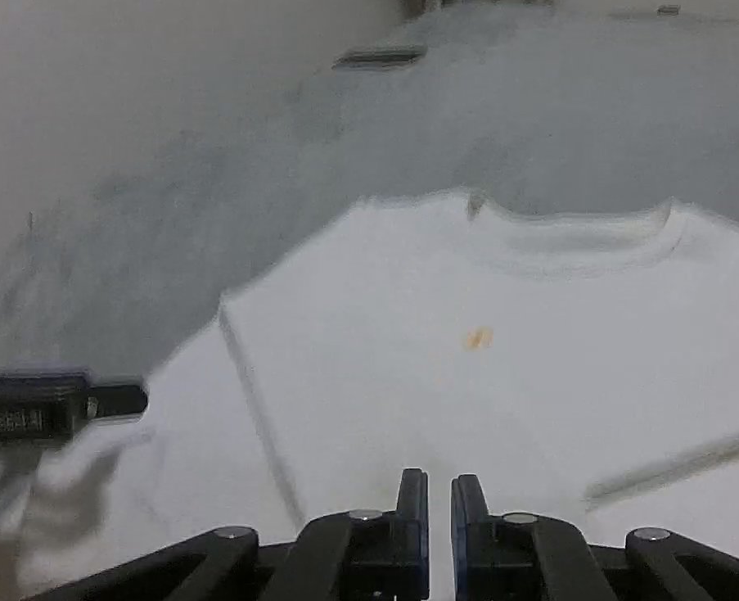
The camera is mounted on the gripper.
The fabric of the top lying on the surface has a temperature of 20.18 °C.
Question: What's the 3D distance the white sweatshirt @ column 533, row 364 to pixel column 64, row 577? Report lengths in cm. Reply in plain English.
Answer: Straight line: 23.2 cm.

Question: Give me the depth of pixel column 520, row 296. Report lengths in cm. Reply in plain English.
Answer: Roughly 32.6 cm from the viewpoint.

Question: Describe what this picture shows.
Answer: A white long-sleeved top with a small orange-yellow mark on its chest lies on a grey surface, with black gripper jaws at the bottom and a dark device at the left edge.

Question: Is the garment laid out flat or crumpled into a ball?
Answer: It is laid out mostly flat.

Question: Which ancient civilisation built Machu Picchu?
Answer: The Inca

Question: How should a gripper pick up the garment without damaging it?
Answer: Pinch the fabric gently and lift slowly.

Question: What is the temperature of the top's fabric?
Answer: 20.18 °C

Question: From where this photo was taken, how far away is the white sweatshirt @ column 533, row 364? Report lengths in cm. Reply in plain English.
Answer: Depth: 27.4 cm.

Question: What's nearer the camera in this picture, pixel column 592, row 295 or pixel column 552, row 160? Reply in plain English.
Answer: It looks like pixel column 592, row 295 is nearer.

